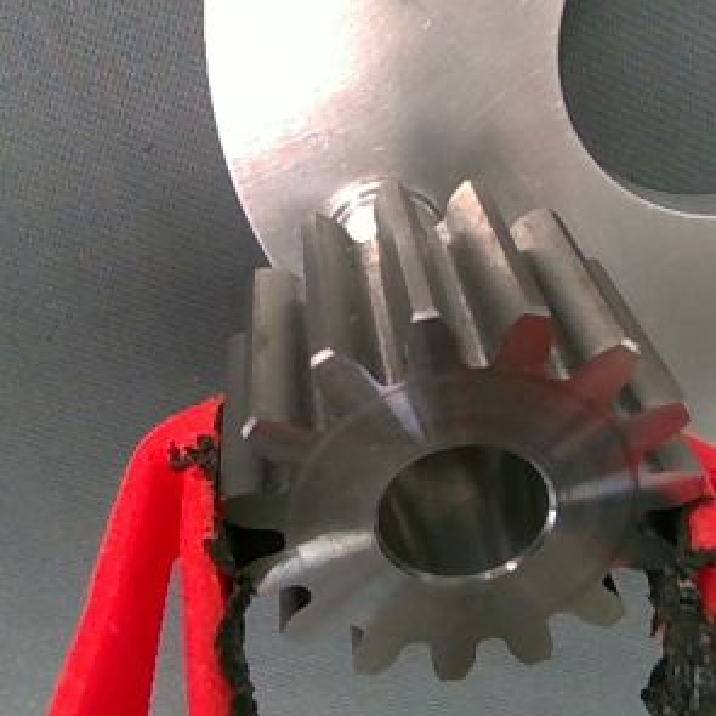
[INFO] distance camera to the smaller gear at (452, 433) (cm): 7.7
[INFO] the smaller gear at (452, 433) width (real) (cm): 3.9
